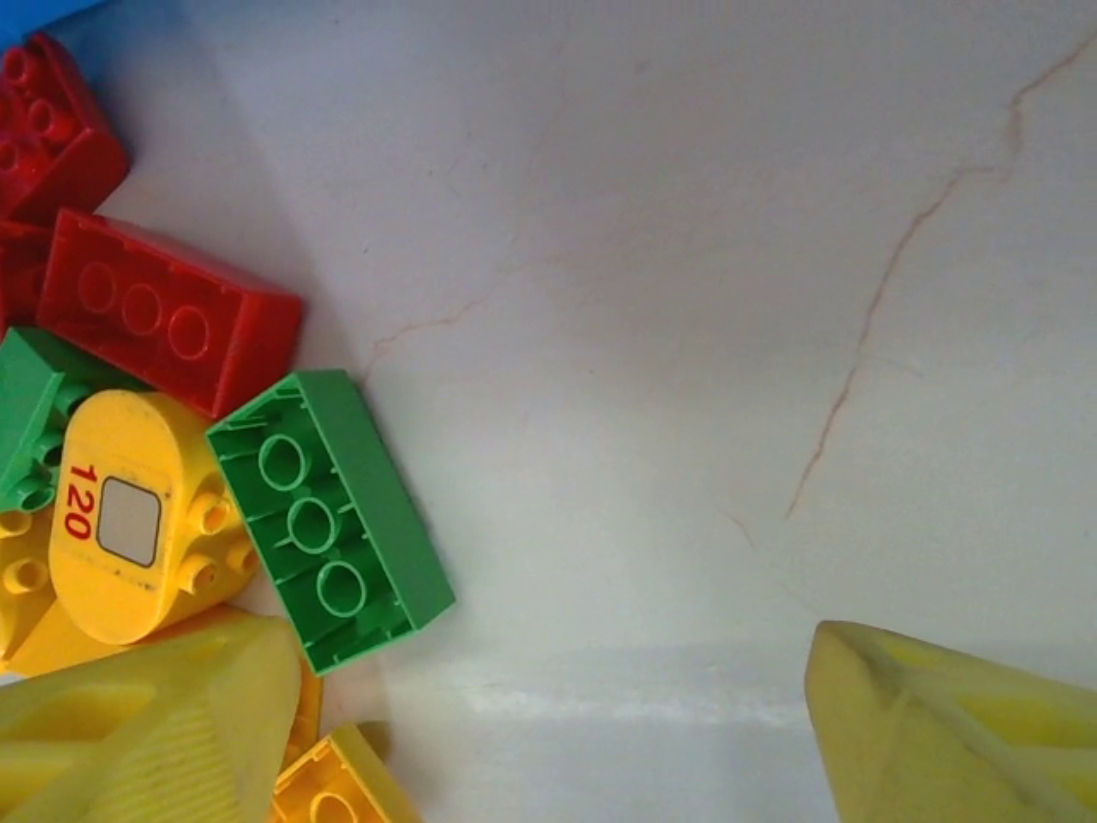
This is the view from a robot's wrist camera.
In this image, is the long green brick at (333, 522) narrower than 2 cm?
No.
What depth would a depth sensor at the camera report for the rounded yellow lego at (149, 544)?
15.6 cm.
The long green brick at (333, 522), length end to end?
6.3 cm.
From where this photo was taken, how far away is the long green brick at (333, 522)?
15.0 cm.
